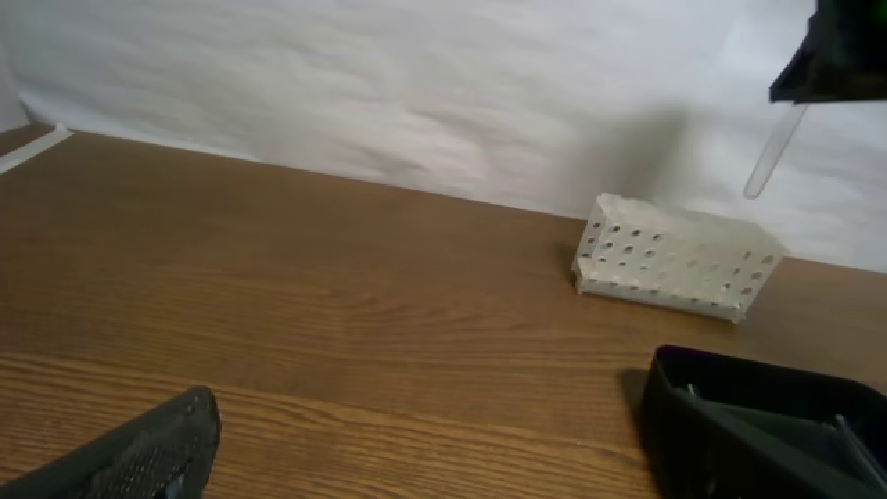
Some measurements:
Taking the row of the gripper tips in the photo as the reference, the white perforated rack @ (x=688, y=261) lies above it.
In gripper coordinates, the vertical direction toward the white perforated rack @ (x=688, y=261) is down.
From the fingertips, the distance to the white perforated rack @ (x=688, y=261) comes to 0.45 metres.
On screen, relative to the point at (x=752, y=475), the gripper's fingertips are higher.
